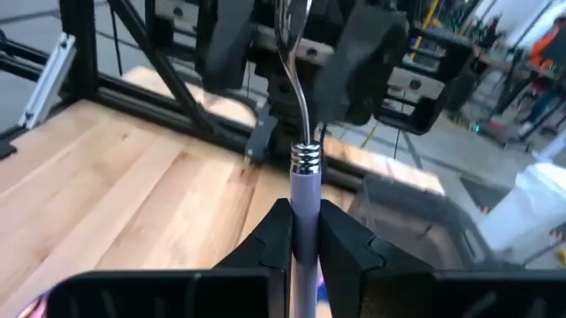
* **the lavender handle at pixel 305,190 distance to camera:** 3.6 in.
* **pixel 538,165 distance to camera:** 71.1 in.
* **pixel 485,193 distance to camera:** 103.0 in.
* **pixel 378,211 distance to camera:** 19.9 in.
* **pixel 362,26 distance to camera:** 5.2 in.
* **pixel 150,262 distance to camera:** 12.7 in.
